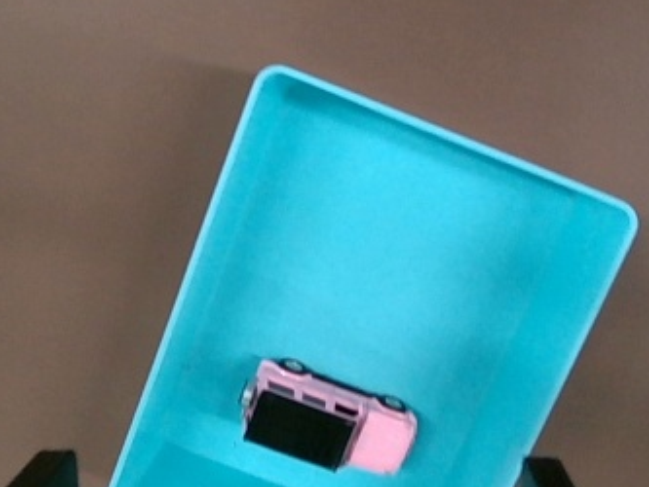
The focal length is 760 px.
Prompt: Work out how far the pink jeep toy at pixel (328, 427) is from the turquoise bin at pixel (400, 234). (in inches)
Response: 5.7

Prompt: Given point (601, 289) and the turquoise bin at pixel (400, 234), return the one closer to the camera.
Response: point (601, 289)

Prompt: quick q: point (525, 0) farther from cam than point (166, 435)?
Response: No.

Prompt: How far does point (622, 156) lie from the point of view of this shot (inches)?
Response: 20.5

